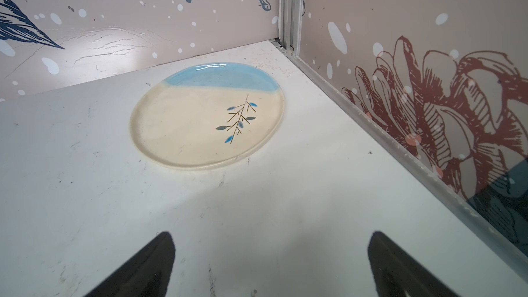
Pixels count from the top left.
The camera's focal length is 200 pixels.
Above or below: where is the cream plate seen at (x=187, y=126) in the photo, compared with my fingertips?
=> Above
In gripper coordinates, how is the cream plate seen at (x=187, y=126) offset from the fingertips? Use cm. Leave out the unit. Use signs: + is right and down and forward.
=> -11.2, 2.4, 16.9
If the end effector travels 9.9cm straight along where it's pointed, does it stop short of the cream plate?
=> Yes
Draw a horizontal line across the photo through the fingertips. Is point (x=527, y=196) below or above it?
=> Above
